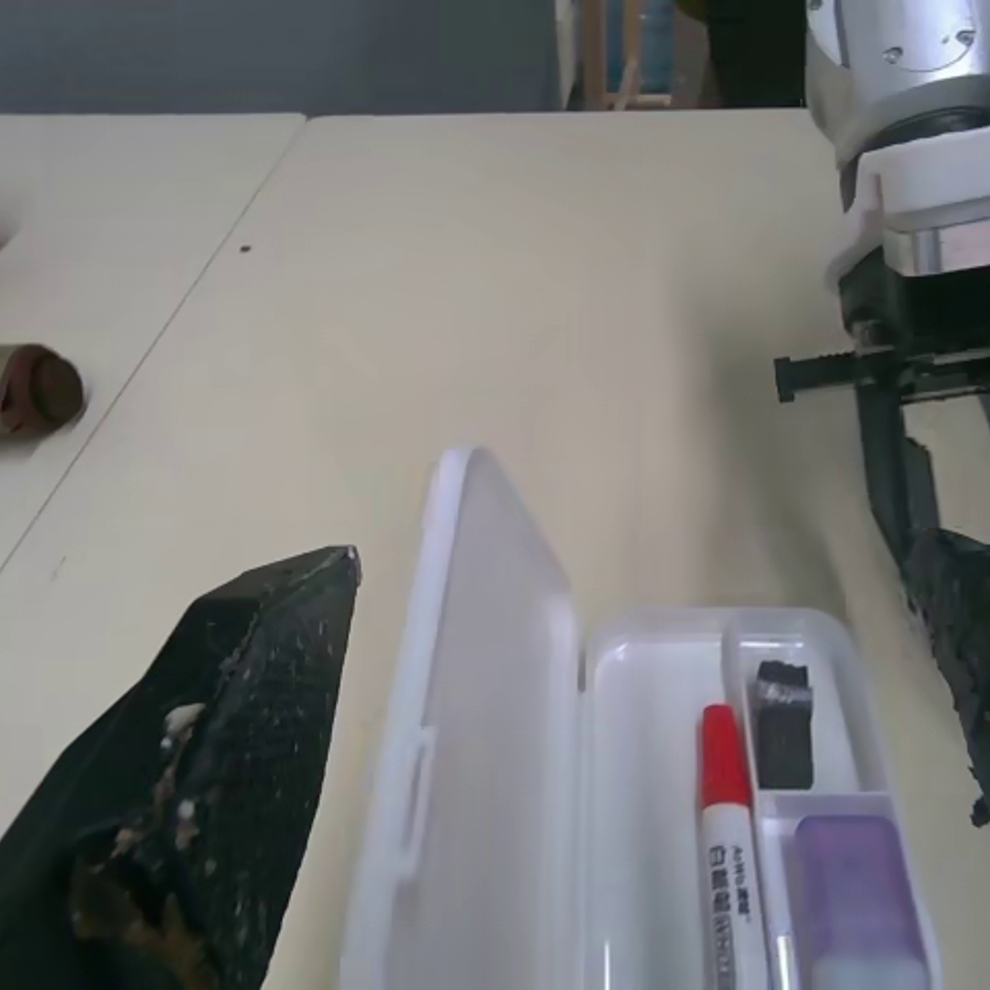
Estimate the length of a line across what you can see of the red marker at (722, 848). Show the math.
Physical size ≈ 1.3 cm
Opposite edges: (703, 850), (752, 846)
Size in pixels = √((752 − 703)² + (850 − 846)²) = 49 px
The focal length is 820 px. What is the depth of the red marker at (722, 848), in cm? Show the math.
Depth = focal length × physical size ÷ size in pixels = 820 × 1.3 ÷ 49 = 21.8 cm
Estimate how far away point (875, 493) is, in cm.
24.1
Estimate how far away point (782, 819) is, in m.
0.230
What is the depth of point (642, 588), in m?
0.290
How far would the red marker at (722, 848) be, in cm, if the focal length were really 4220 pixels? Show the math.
Depth = focal length × physical size ÷ size in pixels = 4220 × 1.3 ÷ 49 = 112.0 cm
